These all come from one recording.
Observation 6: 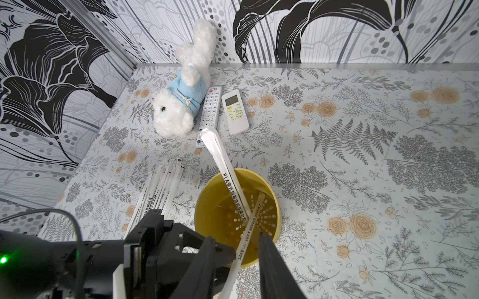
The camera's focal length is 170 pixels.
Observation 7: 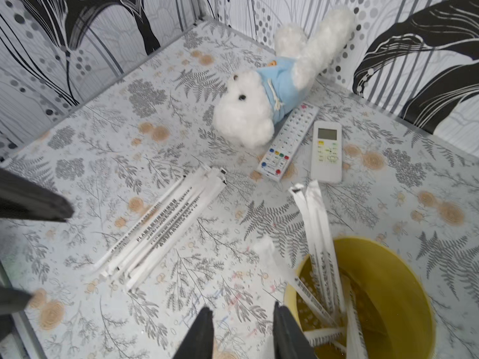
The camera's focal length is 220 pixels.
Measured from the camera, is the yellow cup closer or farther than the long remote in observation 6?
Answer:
closer
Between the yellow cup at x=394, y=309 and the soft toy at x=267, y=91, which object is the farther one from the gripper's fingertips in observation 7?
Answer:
soft toy
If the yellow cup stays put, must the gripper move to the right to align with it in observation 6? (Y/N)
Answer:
N
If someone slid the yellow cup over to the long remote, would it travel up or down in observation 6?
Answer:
up
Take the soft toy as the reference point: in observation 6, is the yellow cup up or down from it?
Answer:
down
